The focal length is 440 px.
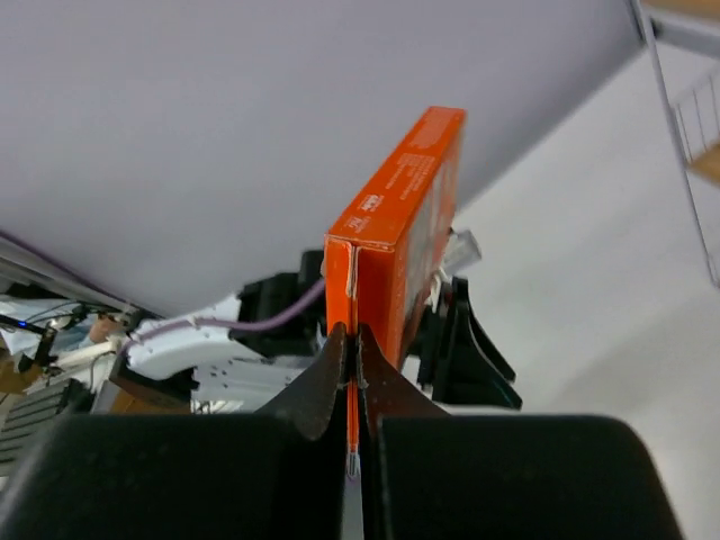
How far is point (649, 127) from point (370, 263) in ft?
2.427

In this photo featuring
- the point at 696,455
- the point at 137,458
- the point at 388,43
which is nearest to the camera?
the point at 137,458

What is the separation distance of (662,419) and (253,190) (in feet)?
2.222

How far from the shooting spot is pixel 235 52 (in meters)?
0.627

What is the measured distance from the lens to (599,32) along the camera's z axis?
2.488 ft

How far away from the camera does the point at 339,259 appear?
140 millimetres

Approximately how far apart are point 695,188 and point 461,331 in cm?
44.6

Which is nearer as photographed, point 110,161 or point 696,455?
point 696,455

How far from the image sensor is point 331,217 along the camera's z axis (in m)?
0.853

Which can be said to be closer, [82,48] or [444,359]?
[444,359]

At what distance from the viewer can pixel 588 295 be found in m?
0.623

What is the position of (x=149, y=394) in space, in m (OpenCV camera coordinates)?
(-0.267, 0.157, 0.557)

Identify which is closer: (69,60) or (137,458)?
(137,458)

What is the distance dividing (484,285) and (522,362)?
0.156 metres

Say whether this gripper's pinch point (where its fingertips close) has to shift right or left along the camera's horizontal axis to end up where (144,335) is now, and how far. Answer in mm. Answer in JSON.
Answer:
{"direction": "left", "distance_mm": 253}

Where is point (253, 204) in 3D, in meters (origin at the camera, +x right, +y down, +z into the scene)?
(-0.188, -0.120, 0.791)

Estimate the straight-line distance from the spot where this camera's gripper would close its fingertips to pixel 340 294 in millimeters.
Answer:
14

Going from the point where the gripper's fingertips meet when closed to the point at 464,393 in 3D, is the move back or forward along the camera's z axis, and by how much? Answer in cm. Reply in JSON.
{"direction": "forward", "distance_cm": 26.9}

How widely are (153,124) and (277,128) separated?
0.187 m

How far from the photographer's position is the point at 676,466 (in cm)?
46.0

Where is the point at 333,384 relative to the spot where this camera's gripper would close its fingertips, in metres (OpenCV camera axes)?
(-0.003, 0.003, -0.057)

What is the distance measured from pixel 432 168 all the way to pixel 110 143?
0.652m

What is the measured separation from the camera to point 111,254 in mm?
784

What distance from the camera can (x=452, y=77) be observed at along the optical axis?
73.8cm

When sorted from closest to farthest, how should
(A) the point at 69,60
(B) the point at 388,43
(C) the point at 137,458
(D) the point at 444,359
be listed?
(C) the point at 137,458 < (D) the point at 444,359 < (A) the point at 69,60 < (B) the point at 388,43

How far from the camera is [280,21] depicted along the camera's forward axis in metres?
0.618

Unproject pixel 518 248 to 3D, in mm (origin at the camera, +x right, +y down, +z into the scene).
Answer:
(269, -39, 738)
